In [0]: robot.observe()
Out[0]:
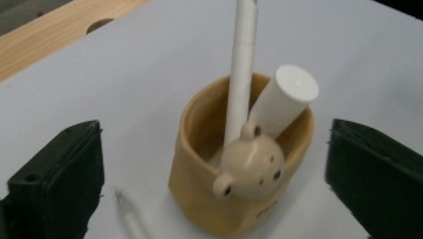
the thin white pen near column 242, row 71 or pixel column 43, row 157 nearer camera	pixel column 43, row 157
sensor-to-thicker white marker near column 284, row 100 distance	0.16 m
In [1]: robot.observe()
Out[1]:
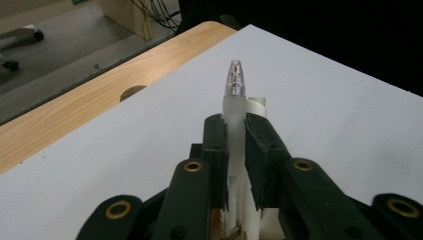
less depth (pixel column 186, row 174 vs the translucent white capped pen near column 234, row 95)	pixel column 186, row 174
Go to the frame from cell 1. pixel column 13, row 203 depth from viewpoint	0.20 m
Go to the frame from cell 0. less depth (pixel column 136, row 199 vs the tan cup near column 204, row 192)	the tan cup near column 204, row 192
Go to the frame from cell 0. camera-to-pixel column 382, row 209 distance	0.08 m
